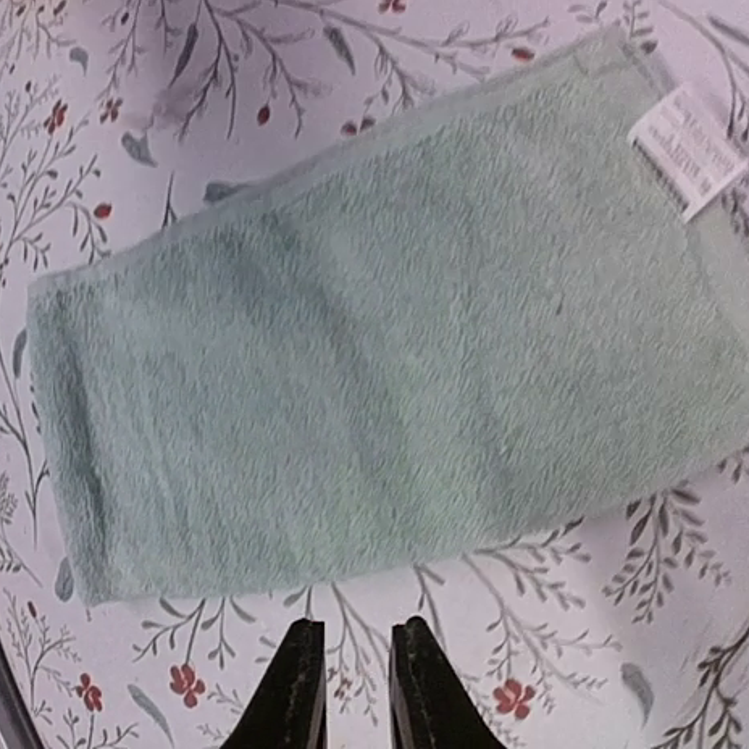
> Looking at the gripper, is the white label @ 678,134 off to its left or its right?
right
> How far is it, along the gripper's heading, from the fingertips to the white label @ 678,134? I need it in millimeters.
71 millimeters
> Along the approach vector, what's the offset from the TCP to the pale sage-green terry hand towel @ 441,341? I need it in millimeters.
83 millimeters
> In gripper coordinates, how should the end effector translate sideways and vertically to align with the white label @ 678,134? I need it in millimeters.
86 millimeters to the right / 90 millimeters up
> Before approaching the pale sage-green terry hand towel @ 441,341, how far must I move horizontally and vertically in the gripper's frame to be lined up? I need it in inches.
1.0 inches to the right / 0.9 inches up
